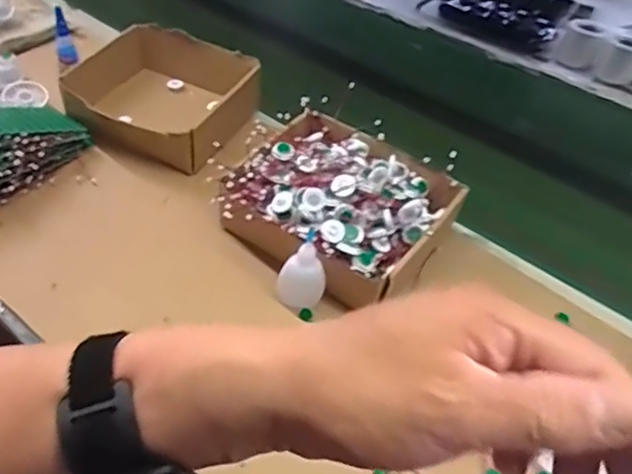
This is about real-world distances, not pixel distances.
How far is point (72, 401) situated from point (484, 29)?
0.965m

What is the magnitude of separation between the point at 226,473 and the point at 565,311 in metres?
0.380

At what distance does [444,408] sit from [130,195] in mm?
562

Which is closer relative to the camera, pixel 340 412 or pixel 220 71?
pixel 340 412

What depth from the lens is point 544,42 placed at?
102.0 centimetres

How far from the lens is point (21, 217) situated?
2.115 ft

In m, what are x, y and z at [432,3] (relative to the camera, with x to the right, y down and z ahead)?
(0.209, -0.430, 1.122)

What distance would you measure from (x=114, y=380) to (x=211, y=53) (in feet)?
2.084

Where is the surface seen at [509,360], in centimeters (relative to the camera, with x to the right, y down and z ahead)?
(6.9, 4.4, 22.6)

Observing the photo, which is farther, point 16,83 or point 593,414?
point 16,83

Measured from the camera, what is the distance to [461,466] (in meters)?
0.524

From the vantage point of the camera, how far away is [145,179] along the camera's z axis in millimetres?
708

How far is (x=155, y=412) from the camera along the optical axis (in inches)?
9.00

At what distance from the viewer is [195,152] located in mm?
696

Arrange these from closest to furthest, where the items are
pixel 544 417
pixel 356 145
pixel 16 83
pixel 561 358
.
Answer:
pixel 544 417 → pixel 561 358 → pixel 356 145 → pixel 16 83

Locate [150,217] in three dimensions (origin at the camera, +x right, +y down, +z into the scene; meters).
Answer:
(-0.193, -0.022, 0.667)

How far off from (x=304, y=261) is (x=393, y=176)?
0.160 m

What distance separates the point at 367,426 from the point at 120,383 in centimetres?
10.0

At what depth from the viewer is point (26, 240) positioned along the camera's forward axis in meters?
0.620

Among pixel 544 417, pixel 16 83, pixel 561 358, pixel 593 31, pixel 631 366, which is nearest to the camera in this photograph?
pixel 544 417

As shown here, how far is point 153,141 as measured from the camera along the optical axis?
69.4 cm

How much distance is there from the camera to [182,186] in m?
0.707

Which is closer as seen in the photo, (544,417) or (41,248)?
(544,417)
